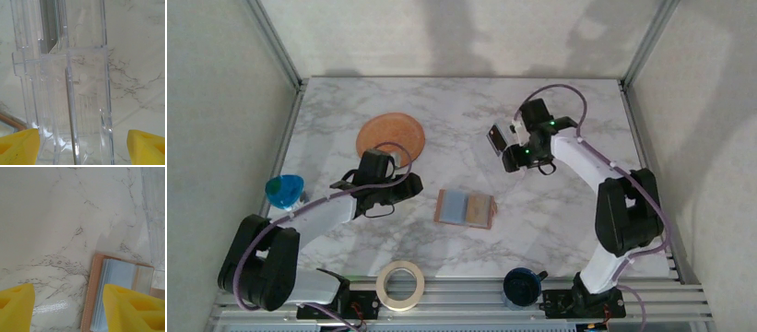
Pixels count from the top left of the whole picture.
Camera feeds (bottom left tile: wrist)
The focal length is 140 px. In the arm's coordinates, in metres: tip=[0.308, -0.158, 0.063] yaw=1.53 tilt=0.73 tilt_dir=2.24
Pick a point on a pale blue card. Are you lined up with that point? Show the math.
Pale blue card: pixel (119, 280)
Spot straight below the gripper: (40, 274)
Gap right in the picture ≈ 0.108 m
Gap up in the picture ≈ -0.019 m
Picture right, in the arm's axes = (cos(yaw), sin(yaw)) = (cos(1.53), sin(1.53)) = (0.041, 0.999)
Picture up, in the arm's axes = (-sin(yaw), cos(yaw)) = (-0.999, 0.041)
Move = gap right × picture right + gap up × picture up = 0.108 × (0.041, 0.999) + (-0.019) × (-0.999, 0.041) = (0.023, 0.107) m
Goal = tip + move = (0.308, -0.158) + (0.023, 0.107) = (0.331, -0.051) m
Distance to move = √(0.023² + 0.107²) = 0.109 m
Lined up (within 0.02 m)? 0.109 ≥ 0.02, so no
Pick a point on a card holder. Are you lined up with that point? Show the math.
Card holder: pixel (95, 304)
Spot straight below the gripper: (40, 274)
Gap right in the picture ≈ 0.070 m
Gap up in the picture ≈ -0.045 m
Picture right, in the arm's axes = (cos(yaw), sin(yaw)) = (cos(1.53), sin(1.53)) = (0.041, 0.999)
Picture up, in the arm's axes = (-sin(yaw), cos(yaw)) = (-0.999, 0.041)
Move = gap right × picture right + gap up × picture up = 0.070 × (0.041, 0.999) + (-0.045) × (-0.999, 0.041) = (0.048, 0.068) m
Goal = tip + move = (0.308, -0.158) + (0.048, 0.068) = (0.356, -0.090) m
Distance to move = √(0.048² + 0.068²) = 0.083 m
Lined up (within 0.02 m)? 0.083 ≥ 0.02, so no
